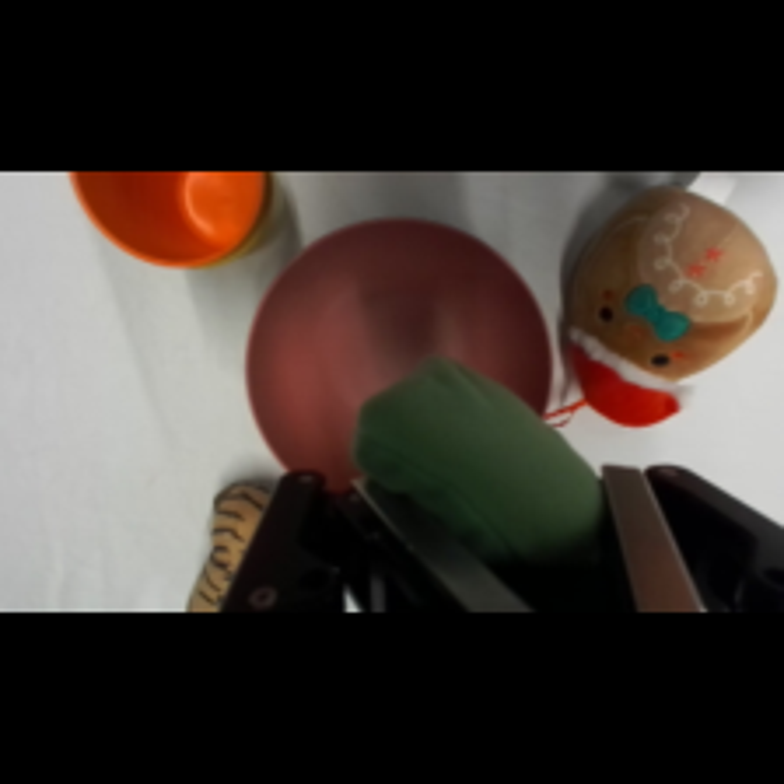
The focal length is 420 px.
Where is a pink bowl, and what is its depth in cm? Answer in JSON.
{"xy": [386, 334], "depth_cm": 28.8}
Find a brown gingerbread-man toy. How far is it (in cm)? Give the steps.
Pixel: (673, 288)
Opposite edges: (593, 244), (715, 361)
Apparent span = √((715 - 593)² + (361 - 244)²) = 169 px
Physical span ≈ 9.3 cm
Depth = focal length × physical span / apparent span = 420 × 9.3 / 169 = 23.1 cm
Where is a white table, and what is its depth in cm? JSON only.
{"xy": [106, 404], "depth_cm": 30.1}
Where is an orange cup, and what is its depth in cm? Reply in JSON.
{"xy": [176, 211], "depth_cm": 25.1}
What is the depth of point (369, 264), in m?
0.258
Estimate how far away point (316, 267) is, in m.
0.244
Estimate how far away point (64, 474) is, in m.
0.313
